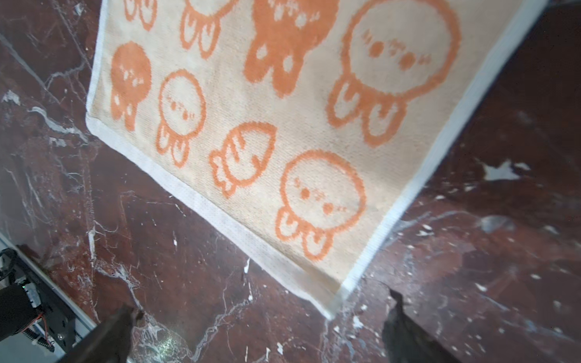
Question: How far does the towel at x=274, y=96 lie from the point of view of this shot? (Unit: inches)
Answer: It's roughly 6.3 inches from the lens.

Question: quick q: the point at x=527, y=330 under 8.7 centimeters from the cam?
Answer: No

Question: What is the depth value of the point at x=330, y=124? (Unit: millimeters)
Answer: About 154 millimeters from the camera.

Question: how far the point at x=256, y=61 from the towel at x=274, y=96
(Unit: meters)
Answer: approx 0.023 meters

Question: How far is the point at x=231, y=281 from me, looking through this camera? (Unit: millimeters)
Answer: Depth: 211 millimeters.

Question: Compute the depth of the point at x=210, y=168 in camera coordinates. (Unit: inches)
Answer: 7.6 inches from the camera.

